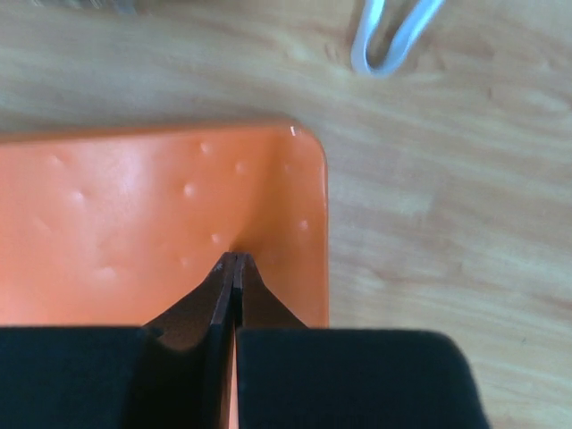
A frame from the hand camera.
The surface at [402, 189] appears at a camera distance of 8.4 inches.
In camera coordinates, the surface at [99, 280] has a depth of 6.4 inches.
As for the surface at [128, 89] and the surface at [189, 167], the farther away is the surface at [128, 89].
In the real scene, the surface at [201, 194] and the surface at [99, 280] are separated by 2.3 inches, point to point.
